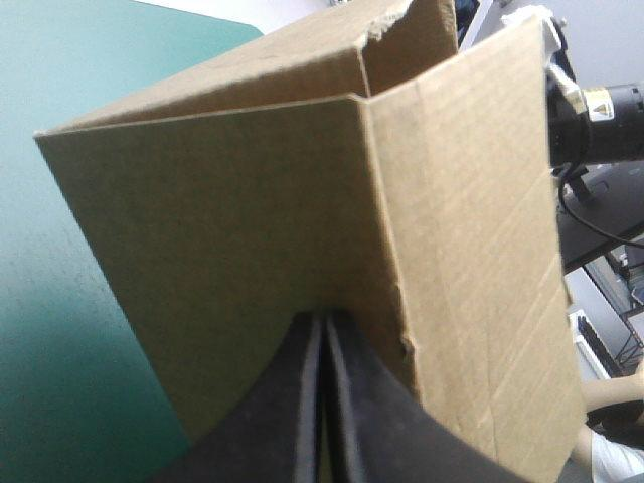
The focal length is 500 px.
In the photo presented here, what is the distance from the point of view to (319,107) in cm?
9.4

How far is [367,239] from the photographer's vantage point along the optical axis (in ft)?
0.34

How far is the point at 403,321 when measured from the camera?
11.0 centimetres

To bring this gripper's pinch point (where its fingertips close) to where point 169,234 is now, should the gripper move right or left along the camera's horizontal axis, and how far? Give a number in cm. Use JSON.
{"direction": "left", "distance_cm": 4.5}

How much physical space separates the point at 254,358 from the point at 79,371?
26.6 cm

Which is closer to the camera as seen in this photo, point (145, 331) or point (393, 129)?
point (393, 129)

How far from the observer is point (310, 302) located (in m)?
0.12

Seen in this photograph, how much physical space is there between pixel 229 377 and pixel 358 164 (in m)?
0.10

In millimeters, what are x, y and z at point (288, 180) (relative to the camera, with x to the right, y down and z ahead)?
(-6, -8, 107)

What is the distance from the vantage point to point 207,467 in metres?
0.06

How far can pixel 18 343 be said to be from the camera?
33.9cm

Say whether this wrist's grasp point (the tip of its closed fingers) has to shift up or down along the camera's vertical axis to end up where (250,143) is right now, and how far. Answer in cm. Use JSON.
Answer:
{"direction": "up", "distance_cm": 4.8}

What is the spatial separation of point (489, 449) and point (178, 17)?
2.352 feet

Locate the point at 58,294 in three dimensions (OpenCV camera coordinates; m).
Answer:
(-0.195, 0.058, 0.378)

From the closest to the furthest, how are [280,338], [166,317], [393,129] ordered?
[393,129]
[280,338]
[166,317]

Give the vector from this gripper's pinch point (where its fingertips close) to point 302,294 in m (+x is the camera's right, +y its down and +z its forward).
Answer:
(-0.005, -0.012, 0.002)

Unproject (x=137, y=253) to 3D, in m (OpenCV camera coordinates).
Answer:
(-0.058, 0.012, 0.160)

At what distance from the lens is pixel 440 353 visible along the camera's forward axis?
12.6 centimetres

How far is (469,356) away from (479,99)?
71mm

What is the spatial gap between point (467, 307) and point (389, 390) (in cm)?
6.3

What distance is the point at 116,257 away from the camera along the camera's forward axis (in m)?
0.17

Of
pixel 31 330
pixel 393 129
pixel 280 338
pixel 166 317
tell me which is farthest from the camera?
pixel 31 330

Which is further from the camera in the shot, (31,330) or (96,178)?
(31,330)

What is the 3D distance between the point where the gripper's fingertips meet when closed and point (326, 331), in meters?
0.02

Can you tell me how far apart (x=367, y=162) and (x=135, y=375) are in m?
0.35

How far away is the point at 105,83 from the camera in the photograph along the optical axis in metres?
0.54

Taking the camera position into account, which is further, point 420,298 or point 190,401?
point 190,401
